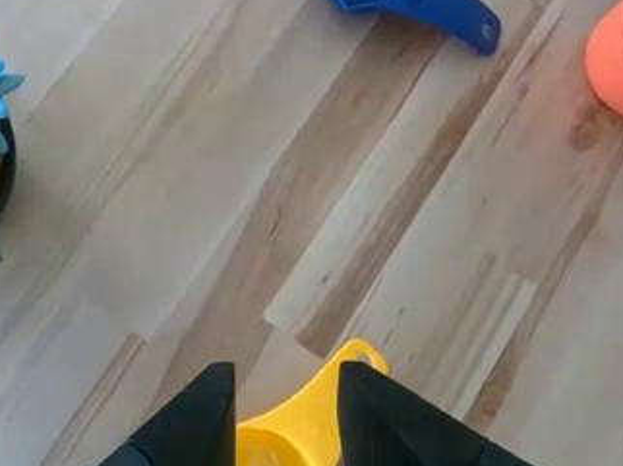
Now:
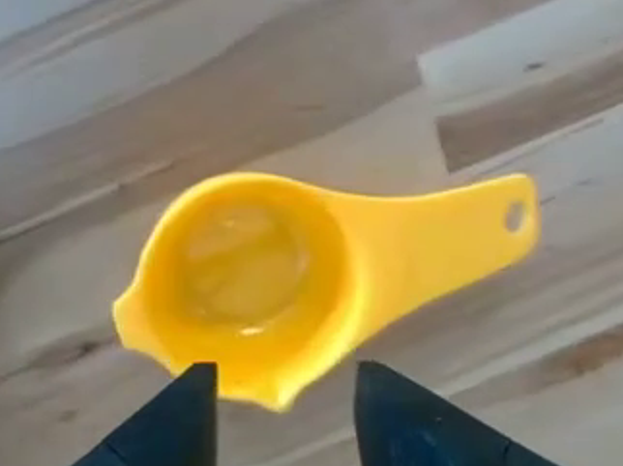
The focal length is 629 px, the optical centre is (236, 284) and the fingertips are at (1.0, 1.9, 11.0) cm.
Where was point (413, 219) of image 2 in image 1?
[307, 402]
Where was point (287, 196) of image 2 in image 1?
[243, 434]
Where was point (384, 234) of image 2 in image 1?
[300, 420]
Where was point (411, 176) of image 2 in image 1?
[301, 374]
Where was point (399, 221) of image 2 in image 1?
[301, 408]
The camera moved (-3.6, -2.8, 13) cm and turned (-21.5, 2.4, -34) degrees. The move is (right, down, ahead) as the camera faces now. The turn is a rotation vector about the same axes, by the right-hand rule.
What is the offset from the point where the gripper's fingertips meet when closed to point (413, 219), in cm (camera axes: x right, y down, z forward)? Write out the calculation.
Same point in image 1: (307, 402)
Lens distortion: small
With the camera's turn undone = (307, 402) rotated by (21.5, -2.4, 34) degrees = (272, 189)
Disparity in x = 272 - 413 = -141 px
Pixels from centre = 272 - 236 = 36 px
Depth = (focal length · move right - pixels from centre · move ahead) / disparity = (629 · (-3.6) - 36 · 13) / (-141) = (-2264.4 - 468) / (-141) = -2732.4 / (-141) = 19.4 cm
Right of the camera = (x - centre x) · depth / focal length = (413 - 236) · 19.4 / 629 = 5.5 cm
Down from the camera = (y - centre y) · depth / focal length = (219 - 284) · 19.4 / 629 = -2.0 cm
From the fingertips = (right, down, depth) - fingertips = (5.5, -2.0, 19.4) - (1.0, 1.9, 11.0) = (4.5, -3.9, 8.4) cm
Between the fingers? no
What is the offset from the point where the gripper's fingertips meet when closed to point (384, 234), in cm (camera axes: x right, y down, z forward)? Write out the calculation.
Same point in image 1: (300, 420)
Lens distortion: small
With the camera's turn undone = (300, 420) rotated by (21.5, -2.4, 34) degrees = (256, 199)
Disparity in x = 256 - 384 = -128 px
Pixels from centre = 256 - 236 = 20 px
Depth = (focal length · move right - pixels from centre · move ahead) / disparity = (629 · (-3.6) - 20 · 13) / (-128) = (-2264.4 - 260) / (-128) = -2524.4 / (-128) = 19.7 cm
Right of the camera = (x - centre x) · depth / focal length = (384 - 236) · 19.7 / 629 = 4.6 cm
Down from the camera = (y - centre y) · depth / focal length = (234 - 284) · 19.7 / 629 = -1.6 cm
From the fingertips = (right, down, depth) - fingertips = (4.6, -1.6, 19.7) - (1.0, 1.9, 11.0) = (3.6, -3.5, 8.7) cm
Between the fingers? no
